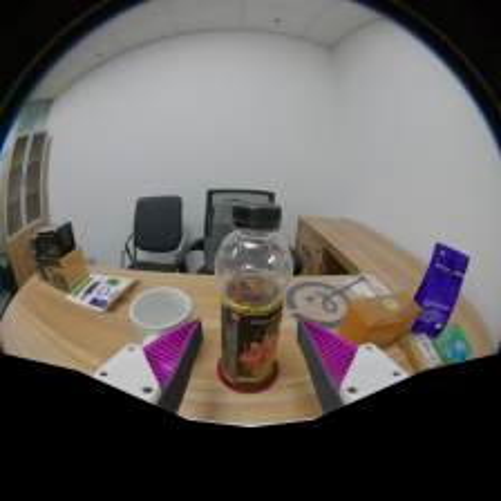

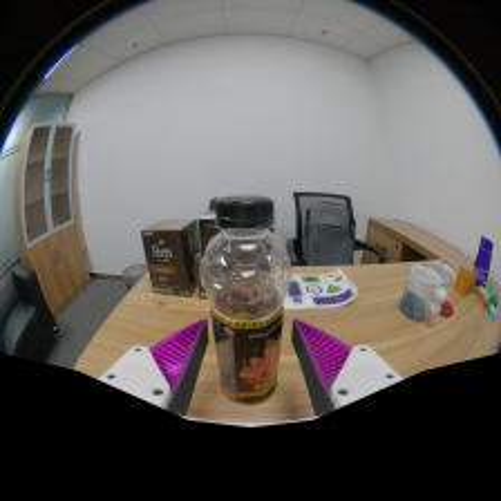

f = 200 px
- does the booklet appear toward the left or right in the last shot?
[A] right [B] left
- A
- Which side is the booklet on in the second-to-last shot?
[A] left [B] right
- A
